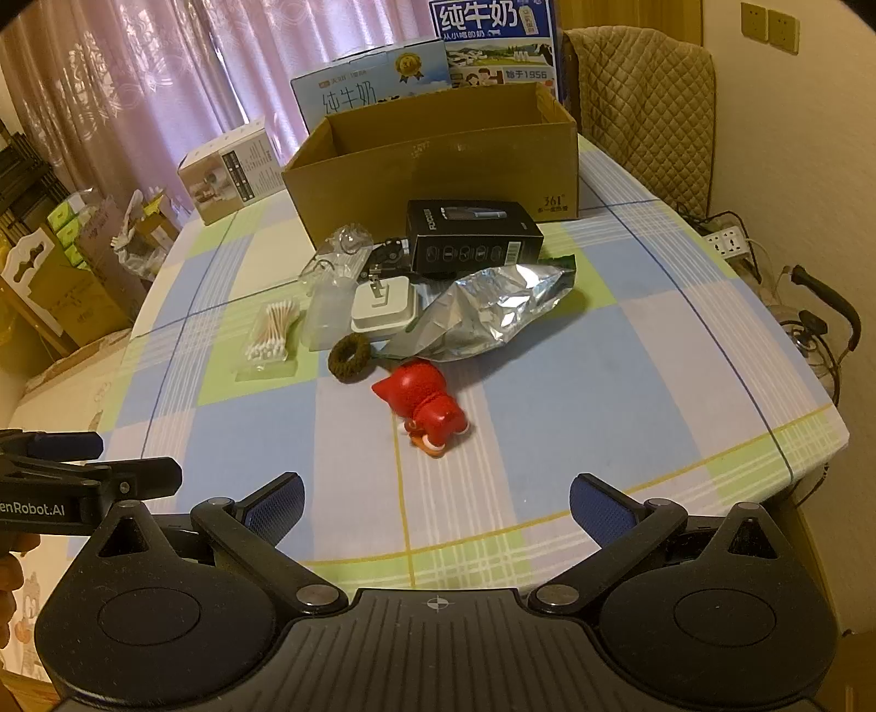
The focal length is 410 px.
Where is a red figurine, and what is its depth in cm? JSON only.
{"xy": [424, 408], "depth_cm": 29.2}
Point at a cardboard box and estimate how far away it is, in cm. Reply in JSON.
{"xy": [432, 164], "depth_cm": 40.1}
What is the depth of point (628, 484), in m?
0.257
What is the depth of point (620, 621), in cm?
4.8
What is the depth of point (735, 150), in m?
0.683
